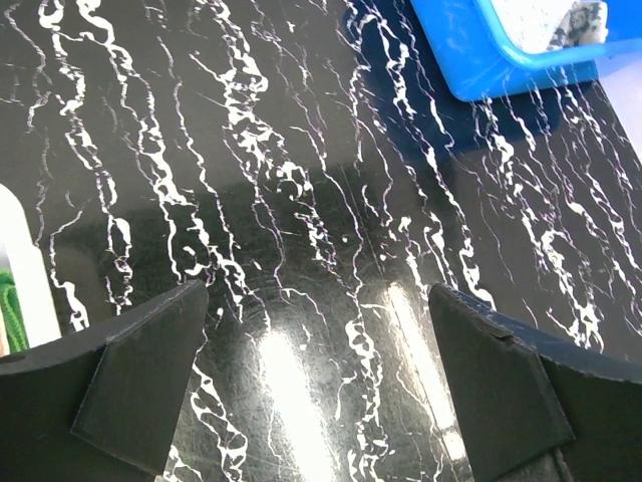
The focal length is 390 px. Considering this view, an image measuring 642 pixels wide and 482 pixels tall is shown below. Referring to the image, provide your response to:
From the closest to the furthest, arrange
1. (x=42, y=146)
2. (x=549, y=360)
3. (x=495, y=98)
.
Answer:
(x=549, y=360)
(x=42, y=146)
(x=495, y=98)

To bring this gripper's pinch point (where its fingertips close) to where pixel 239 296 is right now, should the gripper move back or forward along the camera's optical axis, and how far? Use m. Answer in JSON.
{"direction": "forward", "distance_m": 0.243}

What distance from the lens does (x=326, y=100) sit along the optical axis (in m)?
0.48

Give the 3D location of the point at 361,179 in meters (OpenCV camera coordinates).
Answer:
(0.047, -0.078, 0.467)

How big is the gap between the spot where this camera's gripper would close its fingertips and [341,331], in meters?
0.28

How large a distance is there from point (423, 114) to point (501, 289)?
247 millimetres

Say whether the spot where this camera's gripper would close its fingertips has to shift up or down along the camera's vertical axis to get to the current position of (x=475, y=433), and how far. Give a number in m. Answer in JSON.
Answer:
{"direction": "down", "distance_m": 0.033}

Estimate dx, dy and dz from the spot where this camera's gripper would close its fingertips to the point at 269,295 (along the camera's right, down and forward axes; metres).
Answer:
(-0.053, 0.033, 0.252)

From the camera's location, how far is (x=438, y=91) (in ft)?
1.76

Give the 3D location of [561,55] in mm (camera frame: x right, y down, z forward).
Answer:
(269, -213, 435)

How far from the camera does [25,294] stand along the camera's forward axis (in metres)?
0.25

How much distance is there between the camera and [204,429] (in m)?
0.35

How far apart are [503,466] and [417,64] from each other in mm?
546

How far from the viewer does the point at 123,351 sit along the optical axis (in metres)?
0.09

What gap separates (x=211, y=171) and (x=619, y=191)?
23.81 inches

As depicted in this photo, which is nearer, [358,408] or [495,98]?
[358,408]

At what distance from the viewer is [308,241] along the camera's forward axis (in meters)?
0.43

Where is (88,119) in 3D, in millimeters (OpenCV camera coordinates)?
(-236, -126, 391)

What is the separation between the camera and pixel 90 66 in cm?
40.5

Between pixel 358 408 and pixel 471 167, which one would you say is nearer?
pixel 358 408

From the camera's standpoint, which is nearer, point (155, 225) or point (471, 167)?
point (155, 225)

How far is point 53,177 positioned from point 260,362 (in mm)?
265

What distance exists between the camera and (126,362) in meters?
0.09

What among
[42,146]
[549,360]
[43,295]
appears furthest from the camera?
[42,146]

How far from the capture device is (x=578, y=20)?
529mm

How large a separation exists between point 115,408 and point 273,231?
33.7 cm

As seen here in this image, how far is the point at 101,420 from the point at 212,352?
0.30 metres
